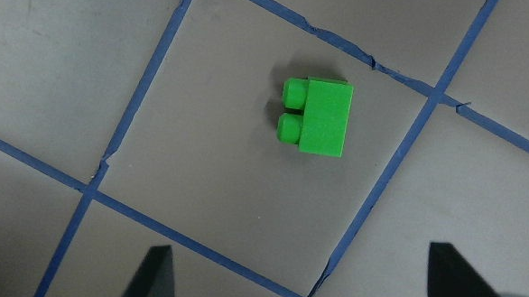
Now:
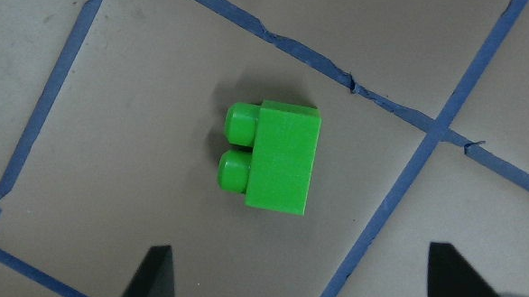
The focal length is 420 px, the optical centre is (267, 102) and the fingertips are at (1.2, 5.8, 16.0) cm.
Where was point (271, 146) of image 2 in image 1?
[317, 108]
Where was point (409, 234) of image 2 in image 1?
[417, 174]
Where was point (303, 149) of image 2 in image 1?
[340, 110]
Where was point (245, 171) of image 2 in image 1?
[299, 127]
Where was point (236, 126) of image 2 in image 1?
[292, 95]
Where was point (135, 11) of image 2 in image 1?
[213, 13]
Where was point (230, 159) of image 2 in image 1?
[287, 118]
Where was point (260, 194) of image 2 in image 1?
[310, 143]
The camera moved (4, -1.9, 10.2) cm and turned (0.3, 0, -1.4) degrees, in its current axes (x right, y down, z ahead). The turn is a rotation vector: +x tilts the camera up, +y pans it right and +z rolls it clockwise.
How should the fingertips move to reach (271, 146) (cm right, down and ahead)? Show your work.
Match in image 1: (317, 108)
Lens distortion: small
Corrected for the turn = (317, 108) rotated by (-0.3, 0, 1.4) degrees = (317, 111)
Parallax in x = 317 - 271 = 46 px
Pixels from centre = 317 - 267 = 50 px
Depth = (focal length × move right - pixels from centre × move ahead) / parallax = (420 × 4 - 50 × 10.2) / 46 = (1680 - 510) / 46 = 1170 / 46 = 25.4 cm
Right of the camera = (x - centre x) × depth / focal length = (271 - 267) × 25.4 / 420 = 0.2 cm
Down from the camera = (y - centre y) × depth / focal length = (146 - 102) × 25.4 / 420 = 2.7 cm
From the fingertips = (right, down, depth) - fingertips = (0.2, 2.7, 25.4) - (1.2, 5.8, 16.0) = (-1.0, -3.1, 9.4) cm
Would closing now pinch that exact spot? no
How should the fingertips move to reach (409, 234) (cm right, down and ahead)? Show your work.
Match in image 1: (417, 174)
Lens distortion: small
Corrected for the turn = (417, 174) rotated by (-0.3, 0, 1.4) degrees = (415, 180)
Parallax in y = 180 - 234 = -54 px
Pixels from centre = 180 - 102 = 78 px
Depth = (focal length × move down - pixels from centre × move ahead) / parallax = (420 × (-1.9) - 78 × 10.2) / (-54) = (-798 - 795.6) / (-54) = -1593.6 / (-54) = 29.5 cm
Right of the camera = (x - centre x) × depth / focal length = (409 - 267) × 29.5 / 420 = 10.0 cm
Down from the camera = (y - centre y) × depth / focal length = (234 - 102) × 29.5 / 420 = 9.3 cm
From the fingertips = (right, down, depth) - fingertips = (10.0, 9.3, 29.5) - (1.2, 5.8, 16.0) = (8.8, 3.5, 13.5) cm
Would closing now pinch that exact spot? no
